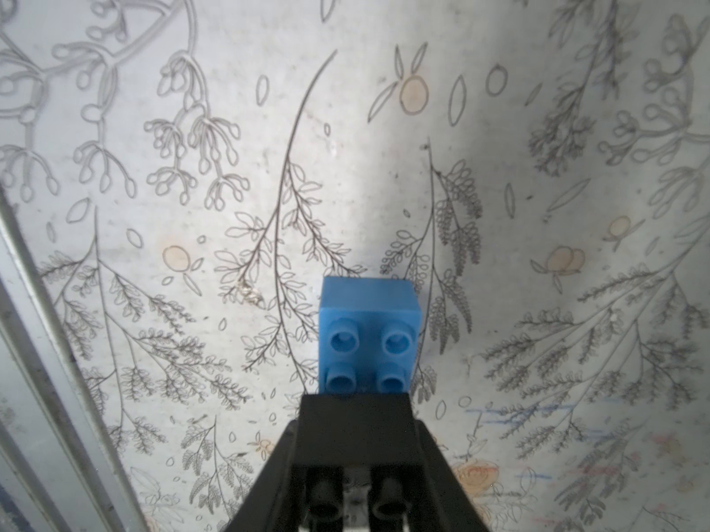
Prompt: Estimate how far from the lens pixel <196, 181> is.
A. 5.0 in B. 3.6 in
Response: B

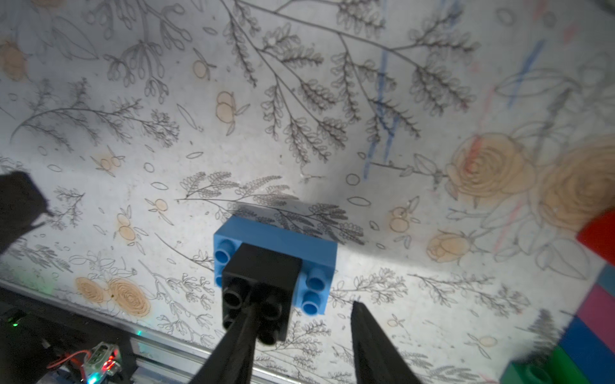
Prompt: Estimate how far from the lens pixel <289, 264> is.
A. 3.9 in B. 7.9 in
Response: A

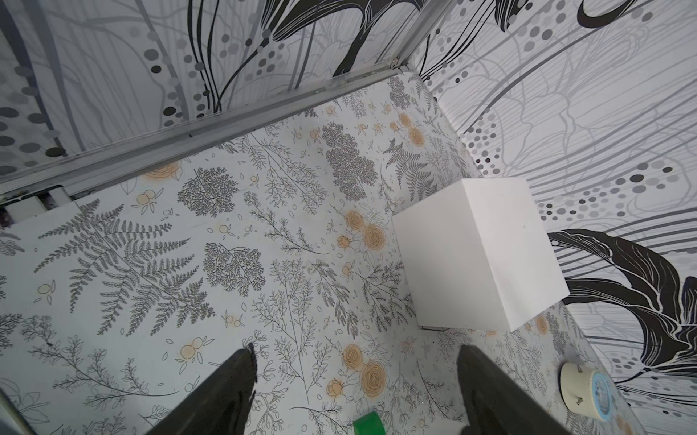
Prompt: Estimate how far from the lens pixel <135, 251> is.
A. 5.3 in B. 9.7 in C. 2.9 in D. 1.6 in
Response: B

